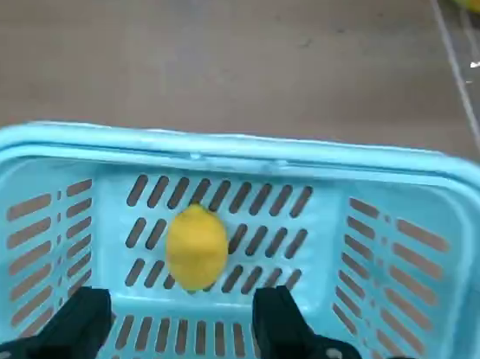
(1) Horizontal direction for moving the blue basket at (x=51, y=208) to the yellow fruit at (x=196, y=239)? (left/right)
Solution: Right
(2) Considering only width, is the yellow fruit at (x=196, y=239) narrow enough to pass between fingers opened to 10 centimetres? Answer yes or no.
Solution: Yes
